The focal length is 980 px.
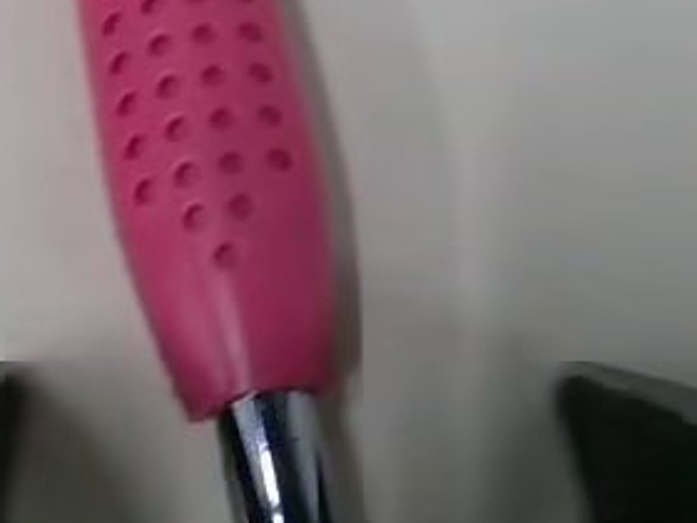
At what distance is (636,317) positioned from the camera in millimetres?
102

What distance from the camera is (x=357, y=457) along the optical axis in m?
0.095

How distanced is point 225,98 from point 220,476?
37 millimetres

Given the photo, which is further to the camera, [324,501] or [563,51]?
[563,51]

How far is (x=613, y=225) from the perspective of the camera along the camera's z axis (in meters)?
0.105

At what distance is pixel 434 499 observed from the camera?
95 millimetres

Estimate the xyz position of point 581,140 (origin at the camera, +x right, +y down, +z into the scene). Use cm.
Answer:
(2.4, -1.3, 10.8)

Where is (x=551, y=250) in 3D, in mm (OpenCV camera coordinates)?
(20, -1, 103)

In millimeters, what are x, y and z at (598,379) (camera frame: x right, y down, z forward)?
(23, 11, 96)

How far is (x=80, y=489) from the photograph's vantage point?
0.092 m

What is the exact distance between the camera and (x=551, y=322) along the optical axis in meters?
0.101

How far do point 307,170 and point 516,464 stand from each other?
3.5cm

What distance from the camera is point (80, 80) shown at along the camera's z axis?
104 mm

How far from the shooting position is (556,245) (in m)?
0.103

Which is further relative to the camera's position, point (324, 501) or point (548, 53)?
point (548, 53)

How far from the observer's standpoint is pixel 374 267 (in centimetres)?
10.0

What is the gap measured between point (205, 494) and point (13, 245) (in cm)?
3.2

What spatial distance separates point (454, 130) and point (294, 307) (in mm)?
28

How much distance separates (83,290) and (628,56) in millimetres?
64
